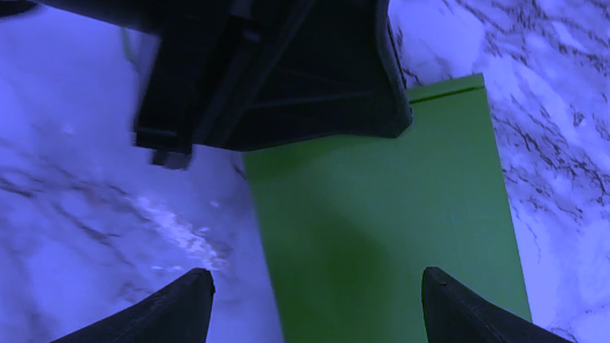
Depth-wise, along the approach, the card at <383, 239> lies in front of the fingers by 33 mm.
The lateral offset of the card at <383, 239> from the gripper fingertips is 27 mm right.
